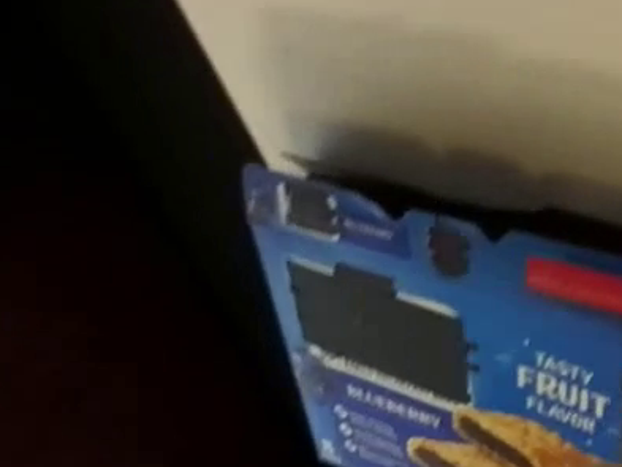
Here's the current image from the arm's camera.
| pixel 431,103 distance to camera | 44.5cm. |
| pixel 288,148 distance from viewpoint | 51.7cm. |
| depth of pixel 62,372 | 101.2cm. |
